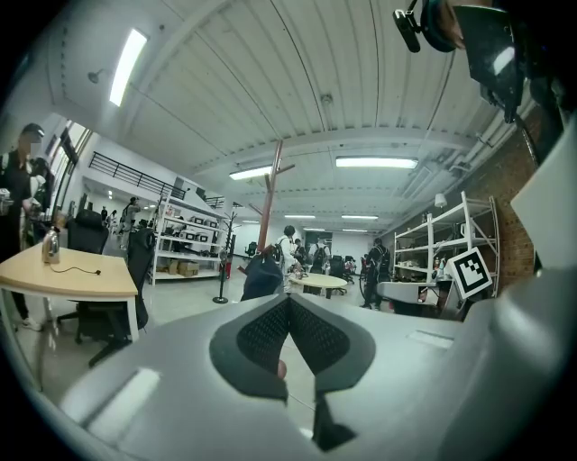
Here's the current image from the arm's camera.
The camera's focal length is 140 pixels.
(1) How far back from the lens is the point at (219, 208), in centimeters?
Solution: Approx. 753.7 centimeters.
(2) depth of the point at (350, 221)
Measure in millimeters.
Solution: Approx. 5424 millimeters.
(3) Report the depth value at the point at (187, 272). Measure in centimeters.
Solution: Approx. 258.8 centimeters.
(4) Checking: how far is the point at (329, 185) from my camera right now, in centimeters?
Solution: Approx. 326.9 centimeters.
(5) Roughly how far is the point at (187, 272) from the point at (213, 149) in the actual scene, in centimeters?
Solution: Approx. 268.7 centimeters.
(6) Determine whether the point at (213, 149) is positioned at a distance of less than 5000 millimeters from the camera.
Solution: Yep.
